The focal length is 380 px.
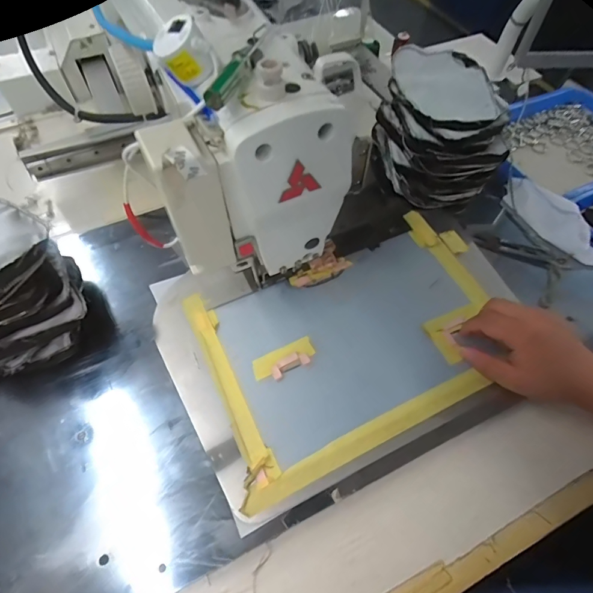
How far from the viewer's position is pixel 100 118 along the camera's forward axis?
0.531m

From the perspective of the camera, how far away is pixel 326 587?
0.350 meters

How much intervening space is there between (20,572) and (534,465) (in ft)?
1.694

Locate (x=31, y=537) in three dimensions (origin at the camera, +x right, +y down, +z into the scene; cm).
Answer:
(-24.6, 22.4, 35.3)

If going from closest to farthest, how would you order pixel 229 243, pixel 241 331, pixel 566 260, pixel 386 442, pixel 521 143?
1. pixel 229 243
2. pixel 386 442
3. pixel 241 331
4. pixel 566 260
5. pixel 521 143

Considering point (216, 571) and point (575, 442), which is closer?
point (216, 571)

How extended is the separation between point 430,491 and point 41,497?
384mm

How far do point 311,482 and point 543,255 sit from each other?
0.424 meters

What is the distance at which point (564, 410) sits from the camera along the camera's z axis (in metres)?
0.420

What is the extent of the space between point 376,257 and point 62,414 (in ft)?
1.385

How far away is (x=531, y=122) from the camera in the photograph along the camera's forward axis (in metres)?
0.675

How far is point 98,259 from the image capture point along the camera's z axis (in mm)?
574

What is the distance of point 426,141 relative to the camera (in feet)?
1.565

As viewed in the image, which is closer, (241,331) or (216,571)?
(216,571)

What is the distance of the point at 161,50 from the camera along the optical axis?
0.275m

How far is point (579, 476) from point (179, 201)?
48.5cm

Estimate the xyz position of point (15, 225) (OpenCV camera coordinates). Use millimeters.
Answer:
(-272, -69, 368)

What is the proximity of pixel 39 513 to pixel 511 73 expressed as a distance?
3.337 feet

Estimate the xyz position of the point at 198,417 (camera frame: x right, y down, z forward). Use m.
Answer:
(-0.107, 0.131, 0.411)

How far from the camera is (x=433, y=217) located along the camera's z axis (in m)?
0.542

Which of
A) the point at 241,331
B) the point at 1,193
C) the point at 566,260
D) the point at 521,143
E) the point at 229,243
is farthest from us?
the point at 521,143

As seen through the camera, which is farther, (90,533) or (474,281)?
(474,281)

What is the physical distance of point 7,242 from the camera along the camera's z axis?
356mm
